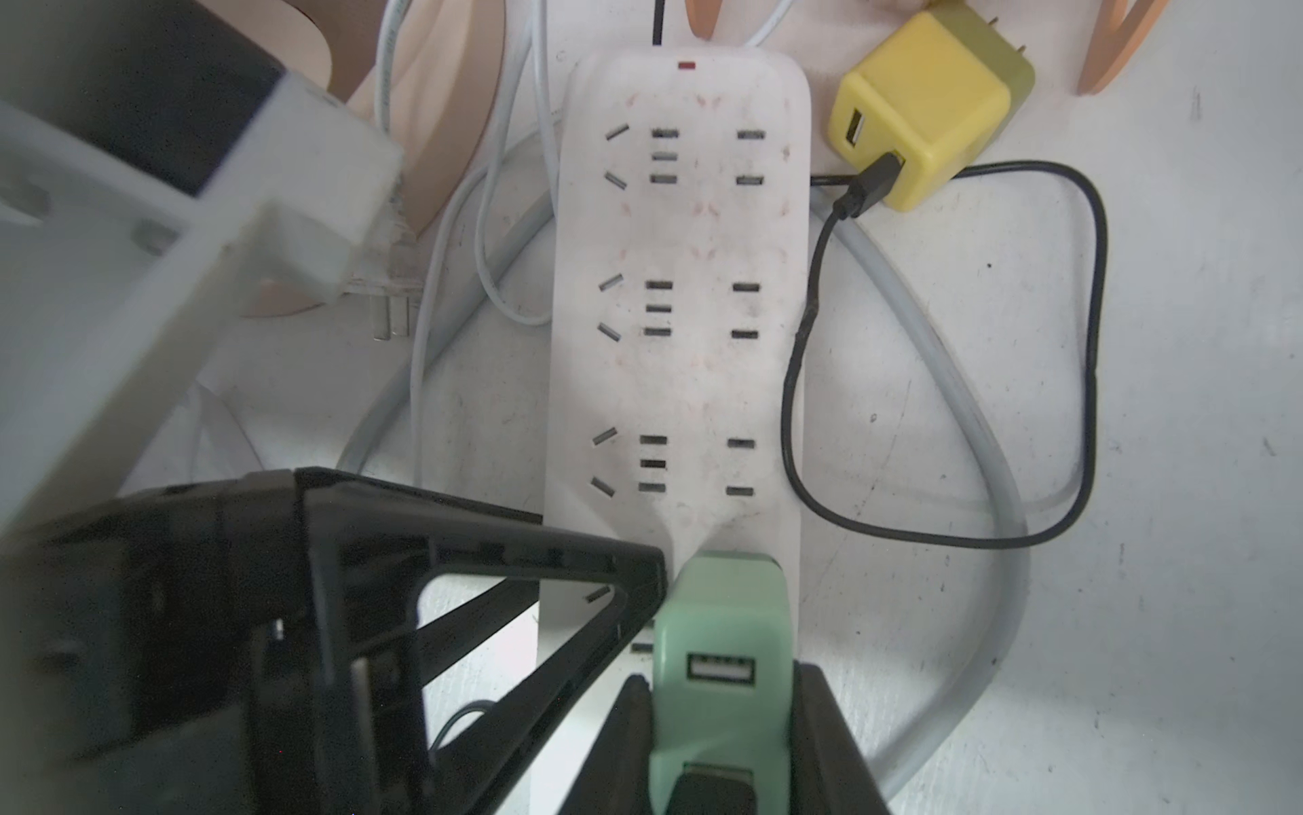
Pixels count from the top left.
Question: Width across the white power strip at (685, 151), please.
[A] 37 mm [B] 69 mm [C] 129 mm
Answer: [B] 69 mm

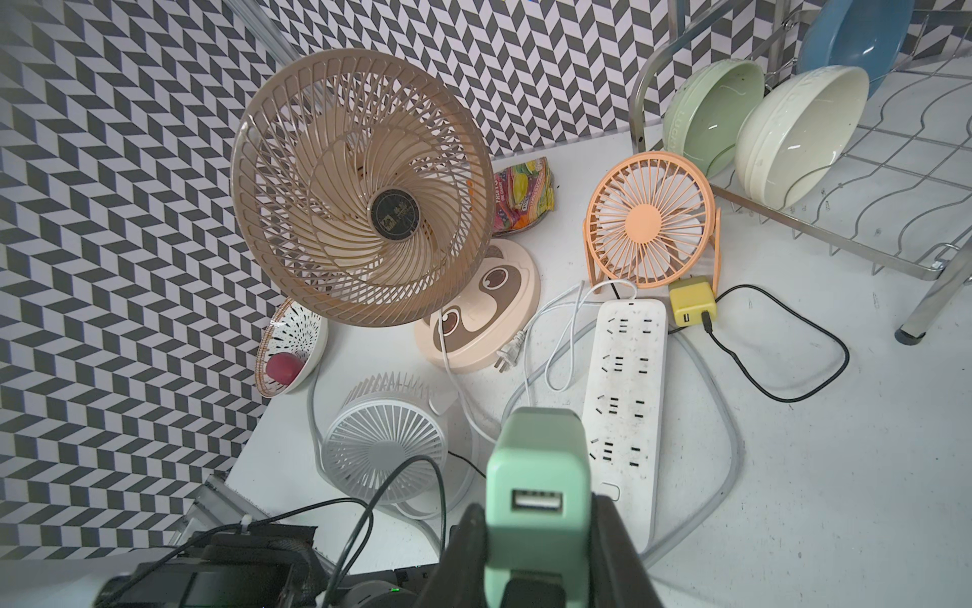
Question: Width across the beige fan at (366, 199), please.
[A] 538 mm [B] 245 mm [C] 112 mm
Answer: [B] 245 mm

